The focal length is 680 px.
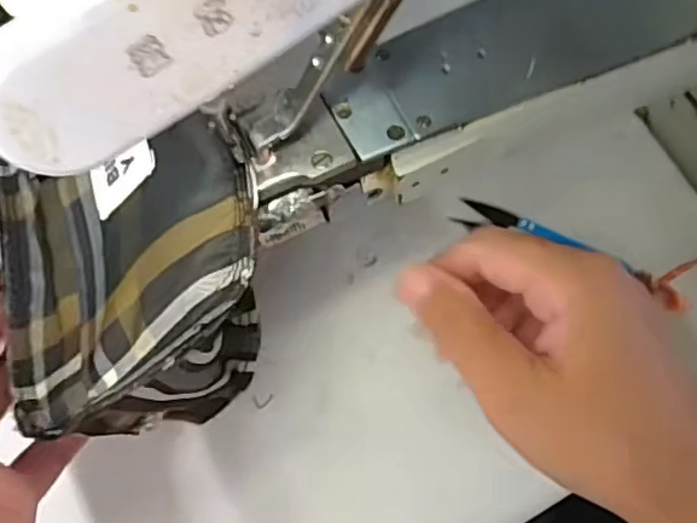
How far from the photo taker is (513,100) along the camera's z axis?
0.803 ft

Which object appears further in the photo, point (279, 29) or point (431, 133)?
point (431, 133)

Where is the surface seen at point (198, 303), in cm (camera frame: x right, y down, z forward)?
(-4.4, 1.3, 21.7)

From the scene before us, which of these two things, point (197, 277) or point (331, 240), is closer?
point (197, 277)

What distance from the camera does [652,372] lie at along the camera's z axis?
0.693ft

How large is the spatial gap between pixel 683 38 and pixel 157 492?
1.009ft

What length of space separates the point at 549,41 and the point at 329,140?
93 millimetres

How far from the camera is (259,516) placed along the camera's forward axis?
0.329 meters

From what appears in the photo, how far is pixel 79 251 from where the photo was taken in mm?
281

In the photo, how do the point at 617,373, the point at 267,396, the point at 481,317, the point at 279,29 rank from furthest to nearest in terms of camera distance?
the point at 267,396 > the point at 481,317 > the point at 617,373 > the point at 279,29

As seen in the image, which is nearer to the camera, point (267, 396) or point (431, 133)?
point (431, 133)

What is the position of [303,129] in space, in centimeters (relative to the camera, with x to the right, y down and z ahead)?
(-1.4, -4.6, 24.2)

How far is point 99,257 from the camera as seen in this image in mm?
273

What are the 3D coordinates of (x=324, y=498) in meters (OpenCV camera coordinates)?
(-0.010, 0.112, 0.330)

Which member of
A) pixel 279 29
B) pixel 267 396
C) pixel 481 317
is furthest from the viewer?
pixel 267 396

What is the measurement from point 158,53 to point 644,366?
0.563 feet

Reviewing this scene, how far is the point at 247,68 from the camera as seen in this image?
13.1 cm

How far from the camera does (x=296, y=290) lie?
0.366m

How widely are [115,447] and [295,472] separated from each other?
88mm

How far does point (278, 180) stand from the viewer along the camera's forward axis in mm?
237

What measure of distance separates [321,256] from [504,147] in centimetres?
13.7

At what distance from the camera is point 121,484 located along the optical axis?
0.343m

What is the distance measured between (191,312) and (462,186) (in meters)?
0.204
